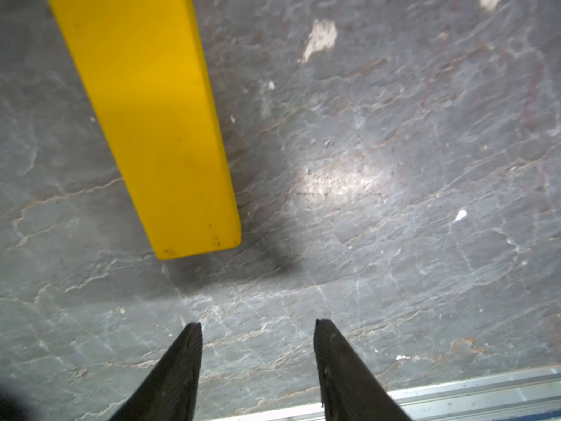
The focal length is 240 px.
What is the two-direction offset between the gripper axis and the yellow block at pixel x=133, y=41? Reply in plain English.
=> Shift 3 centimeters left and 9 centimeters up.
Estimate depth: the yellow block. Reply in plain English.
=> It's about 6 centimeters away.
